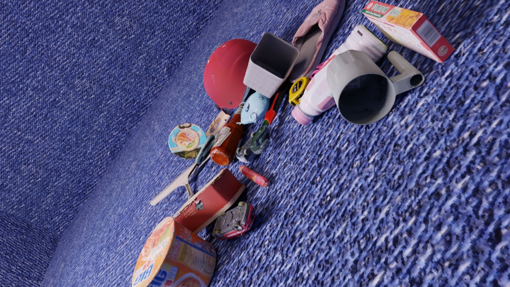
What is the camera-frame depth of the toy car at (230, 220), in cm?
68.6
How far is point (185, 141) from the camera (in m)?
1.06
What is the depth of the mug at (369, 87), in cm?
56.0
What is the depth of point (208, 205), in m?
0.75
